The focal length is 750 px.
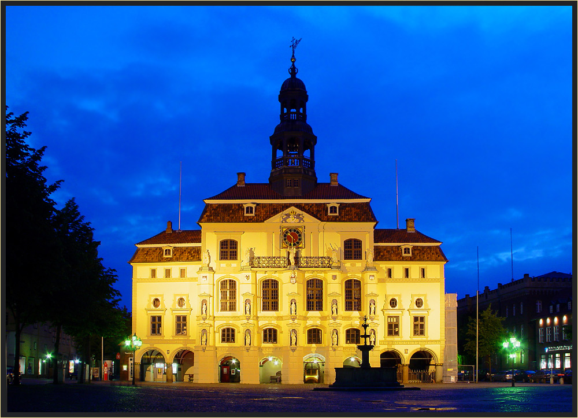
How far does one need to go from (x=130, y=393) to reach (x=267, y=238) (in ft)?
122

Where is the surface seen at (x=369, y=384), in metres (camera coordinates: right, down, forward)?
(5.10, 11.19, 47.69)

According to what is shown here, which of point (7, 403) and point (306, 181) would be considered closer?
point (7, 403)

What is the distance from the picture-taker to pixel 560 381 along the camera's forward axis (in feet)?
206

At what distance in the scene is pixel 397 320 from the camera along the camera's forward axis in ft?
238

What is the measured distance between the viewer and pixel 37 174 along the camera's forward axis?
3653cm

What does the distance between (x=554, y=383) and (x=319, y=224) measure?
25.6 meters

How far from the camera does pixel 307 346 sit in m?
69.9

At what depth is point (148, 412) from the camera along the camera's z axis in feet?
75.2

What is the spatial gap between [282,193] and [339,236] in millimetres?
8503

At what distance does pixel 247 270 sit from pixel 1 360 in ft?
169

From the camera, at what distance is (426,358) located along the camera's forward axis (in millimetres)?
72188

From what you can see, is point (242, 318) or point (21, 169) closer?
point (21, 169)

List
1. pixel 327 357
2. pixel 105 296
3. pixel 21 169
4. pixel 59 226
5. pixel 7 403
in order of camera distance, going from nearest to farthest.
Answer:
pixel 7 403
pixel 21 169
pixel 59 226
pixel 105 296
pixel 327 357

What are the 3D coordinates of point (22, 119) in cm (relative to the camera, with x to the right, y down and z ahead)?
(-1302, -435, 3662)

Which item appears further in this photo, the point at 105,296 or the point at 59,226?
the point at 105,296

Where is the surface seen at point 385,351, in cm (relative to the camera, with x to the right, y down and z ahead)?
(937, 1390, 7288)

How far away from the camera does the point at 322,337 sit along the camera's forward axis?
2768 inches

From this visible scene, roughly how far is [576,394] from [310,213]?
179 ft

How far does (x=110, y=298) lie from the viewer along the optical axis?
56.0 m

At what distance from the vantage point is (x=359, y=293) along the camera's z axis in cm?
7125

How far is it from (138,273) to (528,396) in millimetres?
47744

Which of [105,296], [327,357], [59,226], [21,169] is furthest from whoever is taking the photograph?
[327,357]
